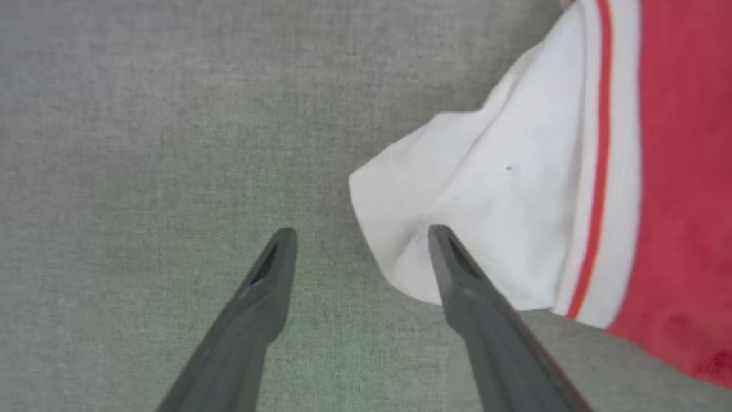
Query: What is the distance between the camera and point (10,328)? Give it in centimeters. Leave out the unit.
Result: 12.9
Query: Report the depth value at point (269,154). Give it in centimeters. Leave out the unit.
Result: 12.4
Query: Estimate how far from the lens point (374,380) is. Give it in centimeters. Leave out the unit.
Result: 13.2
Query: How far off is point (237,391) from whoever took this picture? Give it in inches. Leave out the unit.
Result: 2.5
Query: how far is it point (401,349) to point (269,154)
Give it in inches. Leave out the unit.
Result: 3.5
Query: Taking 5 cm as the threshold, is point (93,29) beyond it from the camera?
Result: Yep.
